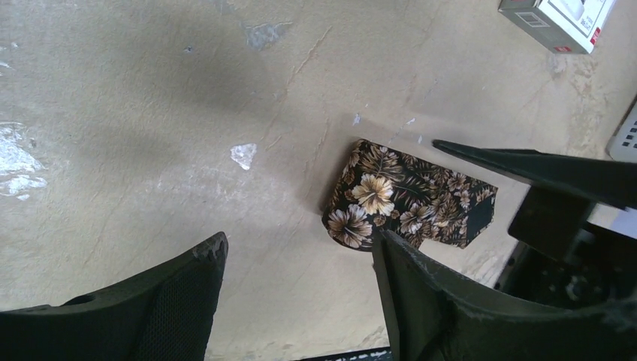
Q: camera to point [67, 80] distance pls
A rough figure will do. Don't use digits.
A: Fifteen centimetres
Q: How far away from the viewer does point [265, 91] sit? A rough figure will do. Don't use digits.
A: Nineteen centimetres
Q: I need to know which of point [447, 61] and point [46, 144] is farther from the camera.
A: Point [447, 61]
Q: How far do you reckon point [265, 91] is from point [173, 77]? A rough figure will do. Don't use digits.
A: Five centimetres
